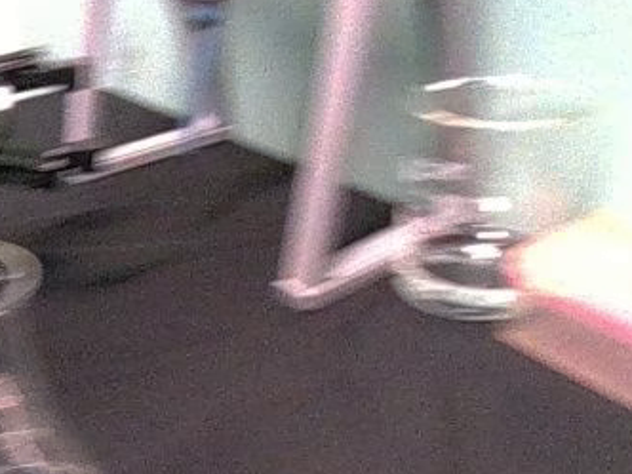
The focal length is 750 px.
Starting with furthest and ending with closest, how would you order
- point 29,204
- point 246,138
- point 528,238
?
point 246,138, point 29,204, point 528,238

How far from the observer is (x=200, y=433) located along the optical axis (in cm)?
35.0

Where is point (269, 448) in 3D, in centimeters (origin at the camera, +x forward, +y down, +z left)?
(34.2, 9.8, 2.1)

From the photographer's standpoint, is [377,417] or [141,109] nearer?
[377,417]

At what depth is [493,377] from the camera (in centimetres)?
39.6

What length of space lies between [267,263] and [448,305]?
0.125m

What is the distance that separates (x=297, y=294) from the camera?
0.448 meters

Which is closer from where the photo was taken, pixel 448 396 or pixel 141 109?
pixel 448 396

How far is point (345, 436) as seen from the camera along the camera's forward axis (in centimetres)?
35.1

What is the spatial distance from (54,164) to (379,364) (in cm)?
20.3

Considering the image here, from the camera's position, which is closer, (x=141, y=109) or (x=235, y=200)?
(x=235, y=200)

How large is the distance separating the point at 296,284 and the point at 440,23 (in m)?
0.169

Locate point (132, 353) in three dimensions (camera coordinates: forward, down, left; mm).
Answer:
(407, 65, 103)

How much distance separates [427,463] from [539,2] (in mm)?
278

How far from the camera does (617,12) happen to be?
17.21 inches

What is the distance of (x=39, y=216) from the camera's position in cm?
57.2

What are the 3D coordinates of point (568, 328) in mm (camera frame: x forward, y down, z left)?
(393, 47, -124)

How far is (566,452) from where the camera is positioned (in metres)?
0.347

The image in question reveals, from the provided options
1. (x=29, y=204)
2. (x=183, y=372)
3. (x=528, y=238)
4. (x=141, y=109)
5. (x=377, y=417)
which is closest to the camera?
(x=377, y=417)

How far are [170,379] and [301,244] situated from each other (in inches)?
4.52

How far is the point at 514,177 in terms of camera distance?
0.405 metres

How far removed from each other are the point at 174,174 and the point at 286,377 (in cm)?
30.4

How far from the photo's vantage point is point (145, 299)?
460 mm
